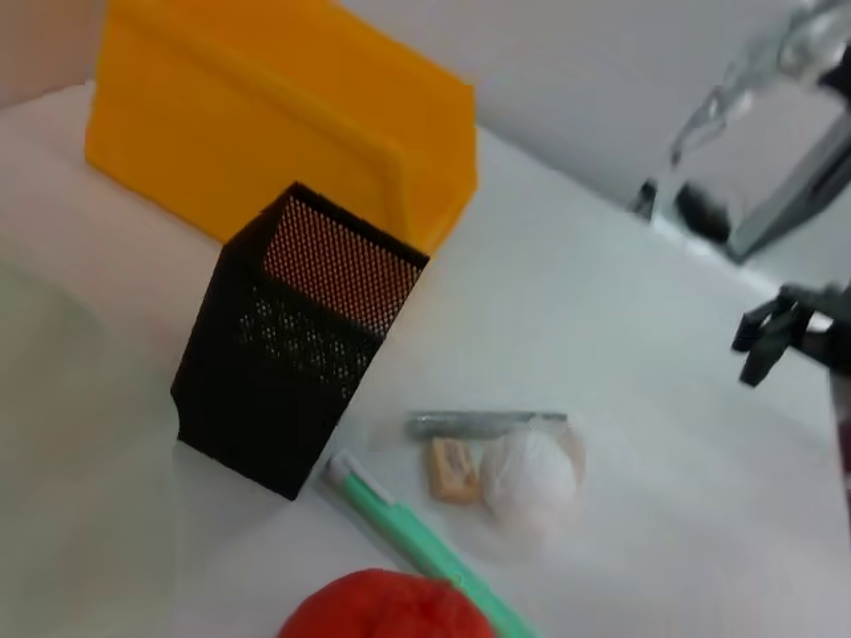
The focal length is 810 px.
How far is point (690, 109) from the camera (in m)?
0.759
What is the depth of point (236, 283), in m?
0.309
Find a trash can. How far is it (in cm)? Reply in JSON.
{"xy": [281, 120], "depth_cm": 42.1}
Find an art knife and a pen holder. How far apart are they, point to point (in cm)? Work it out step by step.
Art knife: at (414, 533), depth ≈ 37.4 cm
Pen holder: at (299, 339), depth ≈ 31.7 cm
Offset across the image ≈ 10.1 cm
Depth offset = 37.4 - 31.7 = 5.7 cm
Straight-line distance = √(offset across the image² + depth offset²) = √(10.1² + 5.7²) = 11.6 cm
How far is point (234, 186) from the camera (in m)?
0.457
